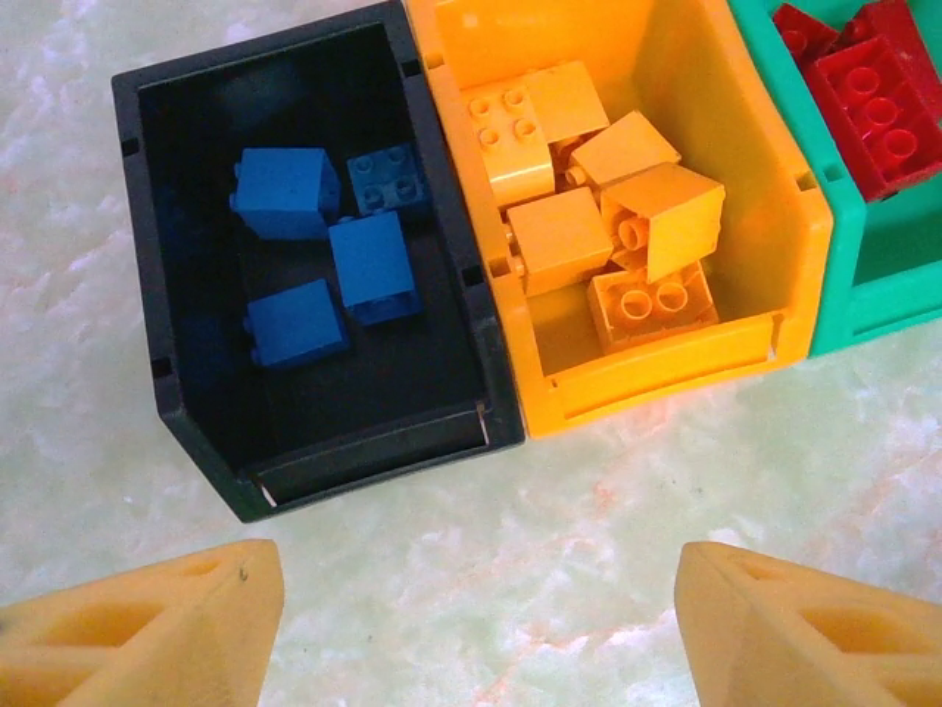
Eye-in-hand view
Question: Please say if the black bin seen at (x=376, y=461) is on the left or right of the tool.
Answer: Left

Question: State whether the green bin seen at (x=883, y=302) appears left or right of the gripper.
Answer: Right

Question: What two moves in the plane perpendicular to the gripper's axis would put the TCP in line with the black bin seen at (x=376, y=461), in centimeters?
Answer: 4.1 centimetres left; 7.8 centimetres down

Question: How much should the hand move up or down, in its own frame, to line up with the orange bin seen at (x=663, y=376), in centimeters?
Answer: 4.8 centimetres down

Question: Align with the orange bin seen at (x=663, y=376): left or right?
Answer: Right

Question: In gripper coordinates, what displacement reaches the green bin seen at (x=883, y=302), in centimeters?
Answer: 16.1 centimetres right; 2.2 centimetres down; 14.5 centimetres forward

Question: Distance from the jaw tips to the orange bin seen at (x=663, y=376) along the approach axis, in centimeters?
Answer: 13.0 centimetres

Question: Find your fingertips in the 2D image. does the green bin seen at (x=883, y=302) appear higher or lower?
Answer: Higher

